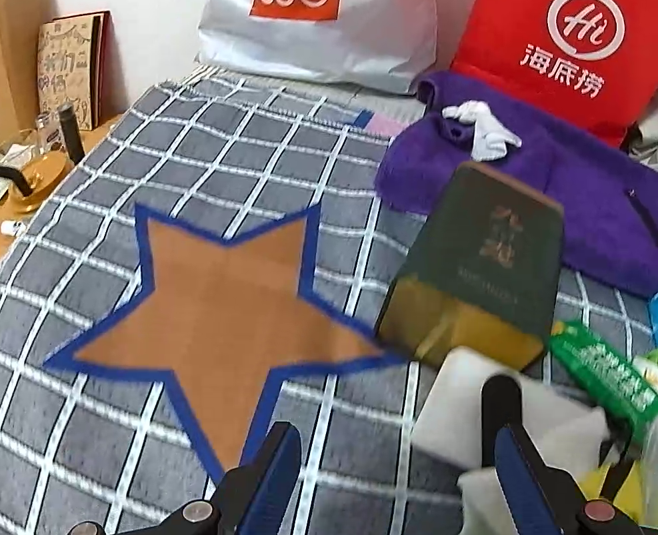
Operator: Is point <418, 11> less than 70 centimeters away from where the picture was taken?
Robot: yes
Operator: Where along the depth axis is point <476, 201>, counting from the camera, in centimeters? Just the number.
Robot: 21.7
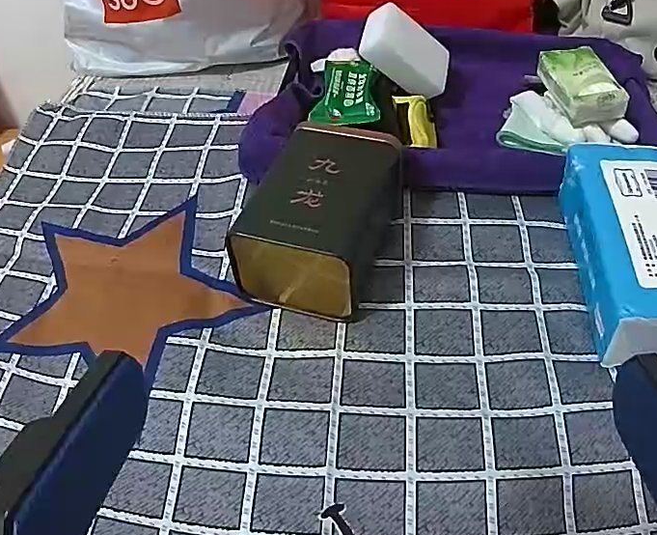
Operator: Is point <468, 439> less than 20 centimeters away from where the picture was taken?
Robot: no
Operator: Where along the depth axis is point <578, 301>, counting from the camera, in centimeters? Just the number.
Robot: 37.4
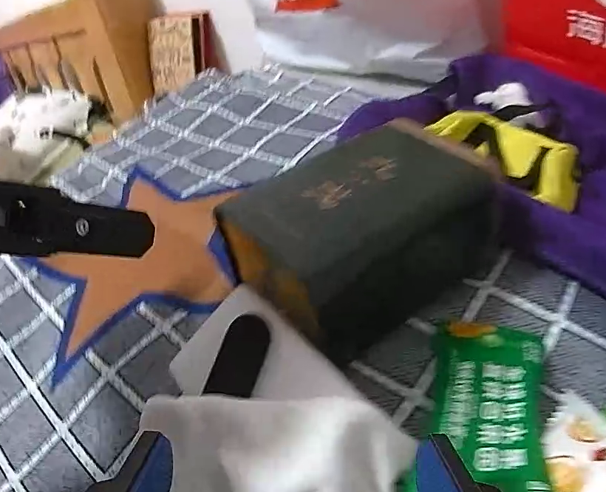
Operator: Is point <553, 127> less than 46 centimeters away from where the picture was taken?
Robot: yes
Operator: Where along the depth axis is point <45, 281>, counting from the camera, in centimeters? Just the number.
Robot: 27.9
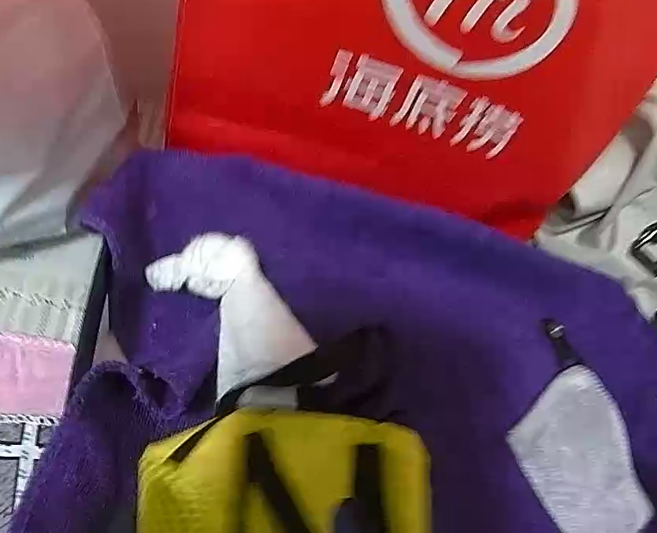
Operator: Is point <451, 311> less than 37 centimeters away from where the picture was taken?
Robot: yes
Operator: Where along the depth axis is point <399, 217>, counting from the camera, in centimeters? Just the number.
Robot: 24.9
